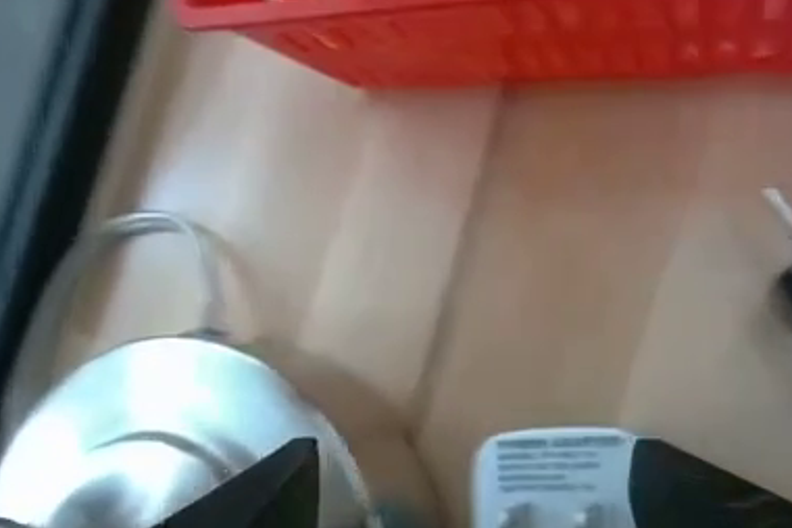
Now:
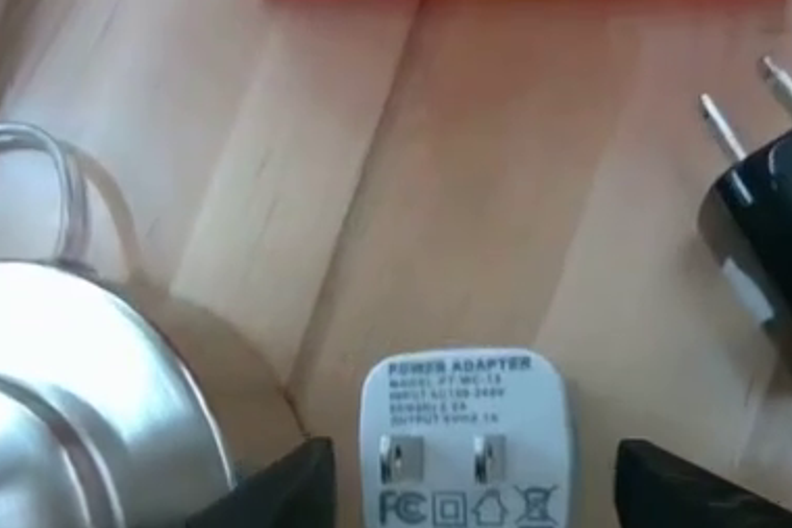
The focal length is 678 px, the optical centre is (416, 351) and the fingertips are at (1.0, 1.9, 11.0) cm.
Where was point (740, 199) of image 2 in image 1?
out of view
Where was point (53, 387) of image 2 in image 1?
[214, 441]
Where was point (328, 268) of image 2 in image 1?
[435, 332]
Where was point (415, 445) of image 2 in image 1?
[523, 510]
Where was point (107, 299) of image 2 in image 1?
[253, 369]
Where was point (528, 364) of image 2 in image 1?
[617, 441]
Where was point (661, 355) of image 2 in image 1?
[741, 416]
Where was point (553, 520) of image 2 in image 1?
out of view
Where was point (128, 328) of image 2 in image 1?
[272, 392]
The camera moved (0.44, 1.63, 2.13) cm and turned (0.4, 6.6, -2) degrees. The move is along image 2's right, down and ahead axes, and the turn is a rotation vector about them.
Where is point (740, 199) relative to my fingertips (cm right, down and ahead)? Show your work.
In image 1: out of view, so can't triangulate
Depth by eye ~ 10.6 cm
Right of the camera = (x - centre x) * depth / focal length = (740 - 416) * 10.6 / 678 = 5.1 cm
Down from the camera = (y - centre y) * depth / focal length = (199 - 351) * 10.6 / 678 = -2.4 cm
Offset = (right, down, depth) - fingertips = (5.1, -2.4, 10.6) - (1.0, 1.9, 11.0) = (4.1, -4.3, -0.4) cm
Between the fingers? no
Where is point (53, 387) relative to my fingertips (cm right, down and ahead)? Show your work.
In image 1: (214, 441)
Lens distortion: small
With the camera's turn undone = (214, 441) rotated by (-0.4, -6.6, 2) degrees = (122, 441)
Disparity in x = 122 - 53 = 69 px
Pixels from centre = 122 - 416 = -294 px
Depth = (focal length * move right - pixels from centre * move ahead) / disparity = (678 * 0.44 - (-294) * 2.13) / 69 = (298.32 - (-626.22)) / 69 = 924.54 / 69 = 13.4 cm
Right of the camera = (x - centre x) * depth / focal length = (53 - 416) * 13.4 / 678 = -7.2 cm
Down from the camera = (y - centre y) * depth / focal length = (387 - 351) * 13.4 / 678 = 0.7 cm
Offset = (right, down, depth) - fingertips = (-7.2, 0.7, 13.4) - (1.0, 1.9, 11.0) = (-8.2, -1.2, 2.4) cm
Between the fingers? no
